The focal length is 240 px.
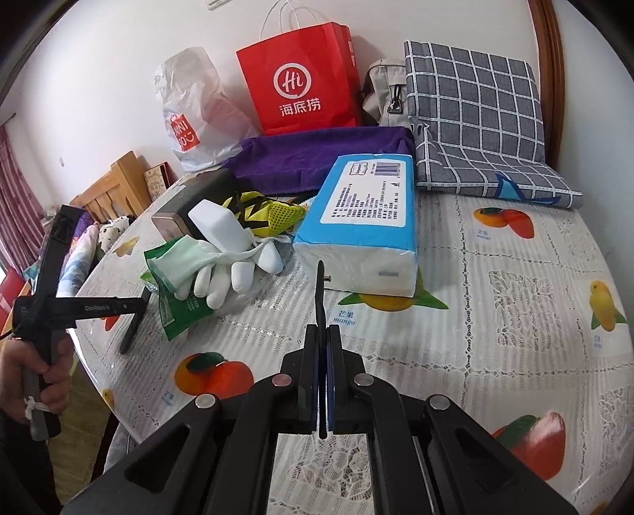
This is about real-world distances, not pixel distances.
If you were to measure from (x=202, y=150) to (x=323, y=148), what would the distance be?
30.1 centimetres

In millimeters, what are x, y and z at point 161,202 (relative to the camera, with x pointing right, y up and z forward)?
(-397, 166, 492)

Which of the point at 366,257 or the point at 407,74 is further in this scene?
the point at 407,74

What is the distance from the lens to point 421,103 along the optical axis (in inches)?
12.02

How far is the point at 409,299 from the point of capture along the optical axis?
7.41 inches

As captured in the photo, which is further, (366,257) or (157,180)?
(157,180)

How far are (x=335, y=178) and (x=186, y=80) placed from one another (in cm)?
47.5

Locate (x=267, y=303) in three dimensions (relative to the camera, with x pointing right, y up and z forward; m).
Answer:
(-0.049, -0.031, 0.213)

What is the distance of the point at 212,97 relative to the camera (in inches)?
16.23

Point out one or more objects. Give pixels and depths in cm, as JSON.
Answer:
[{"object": "blue tissue pack", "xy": [365, 214], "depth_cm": 17.9}]

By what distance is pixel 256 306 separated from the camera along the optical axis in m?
0.213

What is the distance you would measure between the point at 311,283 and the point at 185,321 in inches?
4.88

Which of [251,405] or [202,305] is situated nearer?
[251,405]

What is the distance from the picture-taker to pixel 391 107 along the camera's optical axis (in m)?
0.391

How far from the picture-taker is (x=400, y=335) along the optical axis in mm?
169

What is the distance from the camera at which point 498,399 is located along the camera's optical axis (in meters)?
0.115

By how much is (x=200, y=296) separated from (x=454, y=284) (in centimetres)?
22.1

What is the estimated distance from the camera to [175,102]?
1.275ft
